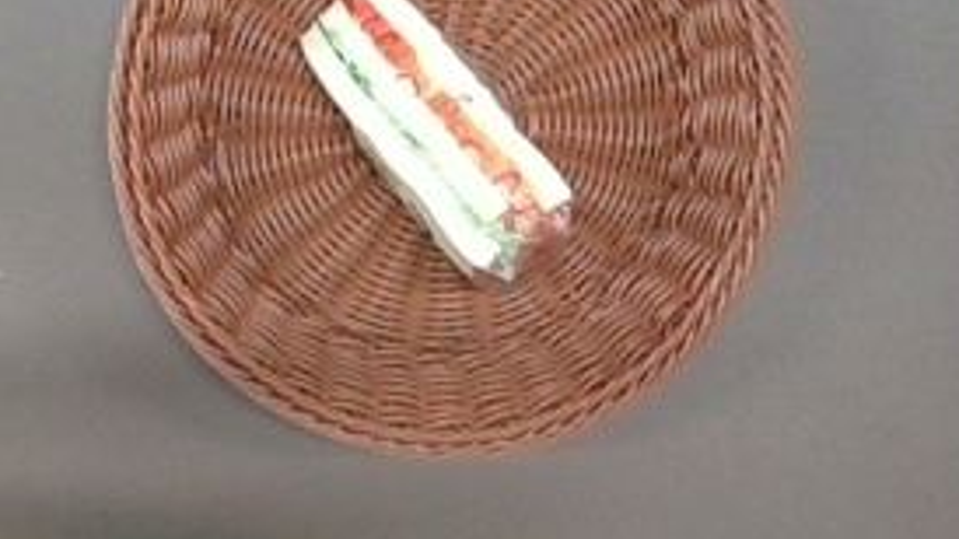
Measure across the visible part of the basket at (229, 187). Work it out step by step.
Physical span ≈ 29.1 cm
Opposite edges: (110, 108), (796, 108)
Span in the image = 796 − 110 = 686 px
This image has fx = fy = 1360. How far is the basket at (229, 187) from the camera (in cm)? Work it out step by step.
Depth = focal length × physical span ÷ span in the image = 1360 × 29.1 ÷ 686 = 57.7 cm
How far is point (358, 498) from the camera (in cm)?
67.4
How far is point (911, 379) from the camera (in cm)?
66.0
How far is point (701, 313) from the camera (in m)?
0.598
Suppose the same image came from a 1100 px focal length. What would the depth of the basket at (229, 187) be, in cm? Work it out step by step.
Depth = focal length × physical span ÷ span in the image = 1100 × 29.1 ÷ 686 = 46.7 cm
